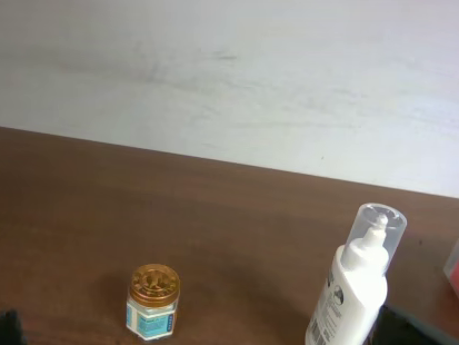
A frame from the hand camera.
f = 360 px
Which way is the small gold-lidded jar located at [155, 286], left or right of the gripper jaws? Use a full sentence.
With respect to the fingers, the small gold-lidded jar located at [155, 286] is located on the left.

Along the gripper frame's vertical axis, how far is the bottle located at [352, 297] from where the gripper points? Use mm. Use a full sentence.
The up/down offset of the bottle located at [352, 297] from the tool axis, in the gripper's frame, is 87mm down.

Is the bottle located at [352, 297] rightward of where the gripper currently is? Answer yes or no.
yes

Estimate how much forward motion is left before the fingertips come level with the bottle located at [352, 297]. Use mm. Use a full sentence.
In the gripper's forward direction, the gap from the tips to the bottle located at [352, 297] measures 109mm.

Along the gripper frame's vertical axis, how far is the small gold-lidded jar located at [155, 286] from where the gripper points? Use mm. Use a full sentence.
The gripper's vertical error to the small gold-lidded jar located at [155, 286], expressed in its own frame, is 110mm down.

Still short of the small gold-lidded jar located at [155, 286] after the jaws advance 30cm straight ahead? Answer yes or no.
no

